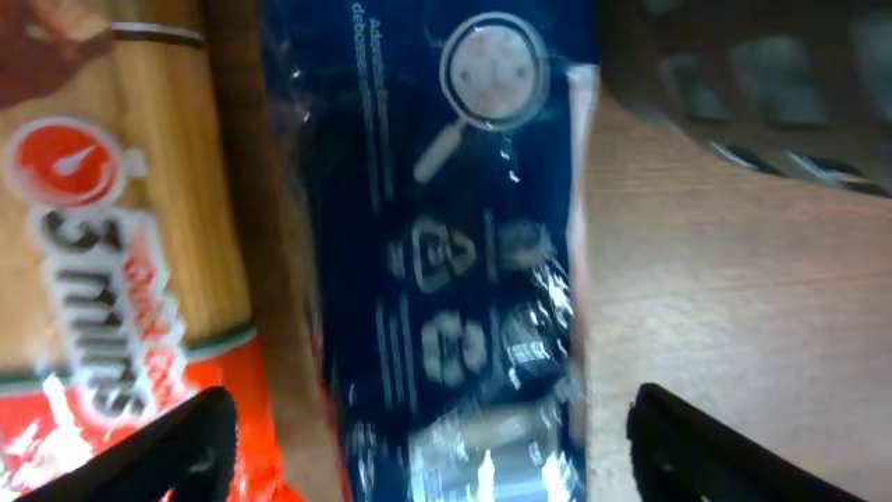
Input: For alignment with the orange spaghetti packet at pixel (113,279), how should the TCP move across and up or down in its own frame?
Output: 7.7 centimetres to the left, 2.0 centimetres up
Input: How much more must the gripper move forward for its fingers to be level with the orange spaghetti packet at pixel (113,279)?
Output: 2.0 centimetres
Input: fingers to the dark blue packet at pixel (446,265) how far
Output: 3.7 centimetres
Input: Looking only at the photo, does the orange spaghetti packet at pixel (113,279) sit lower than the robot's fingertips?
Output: no
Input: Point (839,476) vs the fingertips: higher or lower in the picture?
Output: lower
